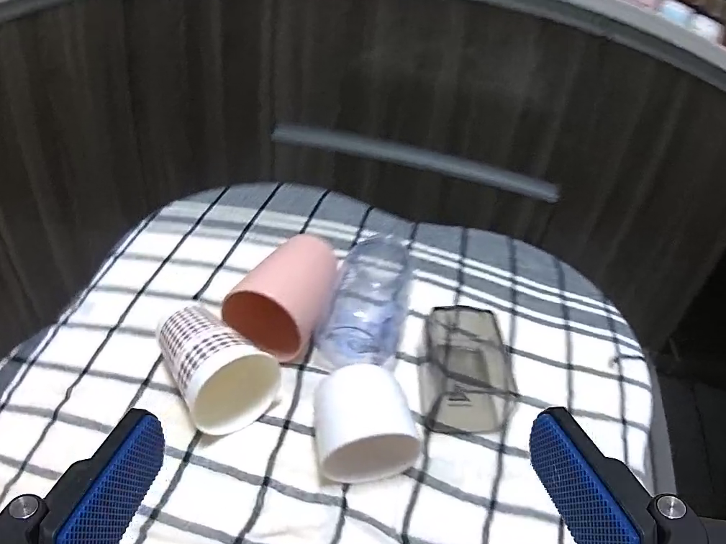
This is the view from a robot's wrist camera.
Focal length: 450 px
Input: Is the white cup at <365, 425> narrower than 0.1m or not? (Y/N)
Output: Y
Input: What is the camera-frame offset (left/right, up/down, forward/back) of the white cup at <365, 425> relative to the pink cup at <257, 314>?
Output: right: 0.086m; down: 0.060m; back: 0.110m
